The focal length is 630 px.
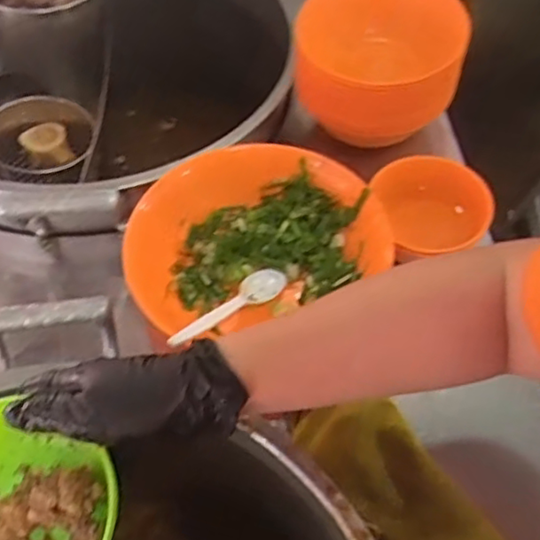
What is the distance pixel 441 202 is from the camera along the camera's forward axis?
0.605m

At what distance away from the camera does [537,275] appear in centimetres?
35.1

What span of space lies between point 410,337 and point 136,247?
0.790ft

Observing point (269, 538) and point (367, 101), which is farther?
point (269, 538)

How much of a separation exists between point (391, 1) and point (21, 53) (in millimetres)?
442

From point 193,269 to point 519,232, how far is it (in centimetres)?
158.9

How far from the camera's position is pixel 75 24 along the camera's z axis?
0.757m

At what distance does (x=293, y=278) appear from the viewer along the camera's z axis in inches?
22.81

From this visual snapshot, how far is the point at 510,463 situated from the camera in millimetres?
505

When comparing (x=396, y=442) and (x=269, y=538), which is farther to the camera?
(x=269, y=538)

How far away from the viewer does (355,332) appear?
0.381 metres

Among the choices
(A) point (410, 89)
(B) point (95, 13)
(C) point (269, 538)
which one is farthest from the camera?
(B) point (95, 13)

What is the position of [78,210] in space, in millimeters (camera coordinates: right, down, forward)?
(-161, -50, 528)

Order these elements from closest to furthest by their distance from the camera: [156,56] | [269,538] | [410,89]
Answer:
1. [410,89]
2. [269,538]
3. [156,56]

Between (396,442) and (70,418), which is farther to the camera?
(396,442)

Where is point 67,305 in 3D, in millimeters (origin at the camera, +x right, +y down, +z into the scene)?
(-153, 27, 469)

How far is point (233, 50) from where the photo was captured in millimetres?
951

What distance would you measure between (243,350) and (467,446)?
0.233 m

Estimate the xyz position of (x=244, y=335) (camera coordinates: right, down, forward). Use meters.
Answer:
(-0.016, 0.040, 0.386)

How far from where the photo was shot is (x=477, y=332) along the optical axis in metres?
0.376

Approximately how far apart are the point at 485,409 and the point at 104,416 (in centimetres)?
30.8

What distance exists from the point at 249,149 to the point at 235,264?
106 mm

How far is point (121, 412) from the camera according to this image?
36.0 cm
